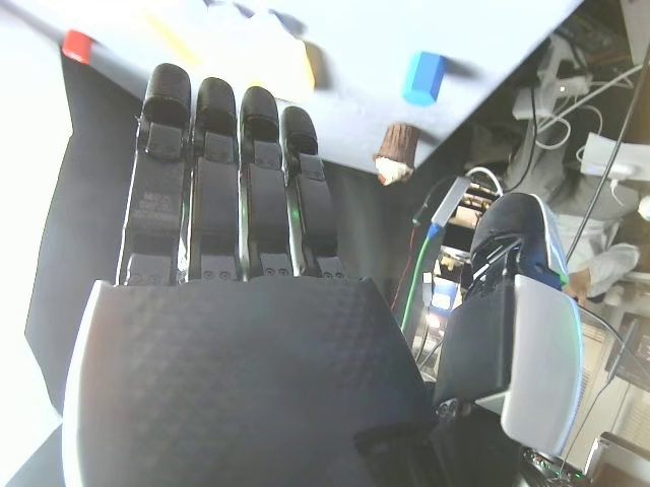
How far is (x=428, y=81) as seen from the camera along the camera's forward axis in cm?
28.1

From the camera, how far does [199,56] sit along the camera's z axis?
401 millimetres

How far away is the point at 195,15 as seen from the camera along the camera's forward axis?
0.317 meters
